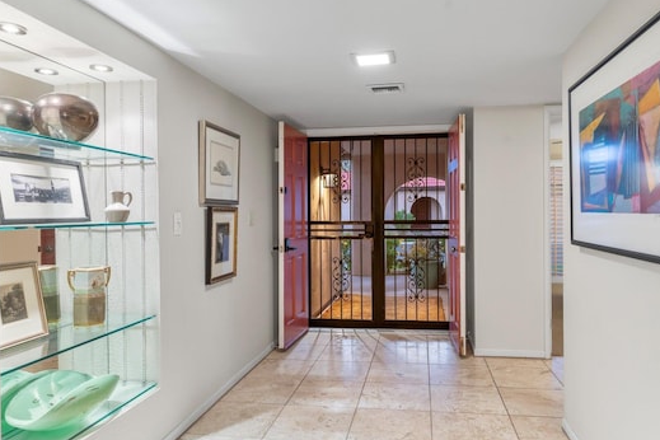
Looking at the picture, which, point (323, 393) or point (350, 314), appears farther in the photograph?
point (350, 314)

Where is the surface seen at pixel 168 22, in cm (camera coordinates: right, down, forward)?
(-76, -93, 211)

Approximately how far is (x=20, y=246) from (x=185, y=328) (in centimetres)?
110

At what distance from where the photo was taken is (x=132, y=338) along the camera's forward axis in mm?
2479

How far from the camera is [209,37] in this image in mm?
2302

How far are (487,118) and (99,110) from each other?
3089 mm

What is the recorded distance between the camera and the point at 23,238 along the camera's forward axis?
6.37 ft

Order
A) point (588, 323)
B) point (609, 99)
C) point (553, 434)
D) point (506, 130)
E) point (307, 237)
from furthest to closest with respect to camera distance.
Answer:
point (307, 237), point (506, 130), point (553, 434), point (588, 323), point (609, 99)

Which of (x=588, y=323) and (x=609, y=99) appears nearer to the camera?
(x=609, y=99)

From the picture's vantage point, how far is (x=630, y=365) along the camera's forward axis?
1.78m

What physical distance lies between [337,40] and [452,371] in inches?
108

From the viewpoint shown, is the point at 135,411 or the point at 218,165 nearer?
the point at 135,411

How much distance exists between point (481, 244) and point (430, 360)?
1121 millimetres

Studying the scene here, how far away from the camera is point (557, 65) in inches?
108

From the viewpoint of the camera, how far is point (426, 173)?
497cm

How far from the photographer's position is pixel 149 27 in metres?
2.17

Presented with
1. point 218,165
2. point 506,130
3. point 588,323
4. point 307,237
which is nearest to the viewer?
point 588,323

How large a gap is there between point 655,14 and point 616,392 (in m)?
1.51

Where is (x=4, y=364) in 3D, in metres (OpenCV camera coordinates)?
(-1.15, 0.51, 1.64)

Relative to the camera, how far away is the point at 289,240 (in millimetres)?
4360

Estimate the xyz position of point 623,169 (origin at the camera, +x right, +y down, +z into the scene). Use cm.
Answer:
(113, -19, 170)

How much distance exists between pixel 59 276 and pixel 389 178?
5.10 meters

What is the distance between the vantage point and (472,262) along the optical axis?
13.9ft
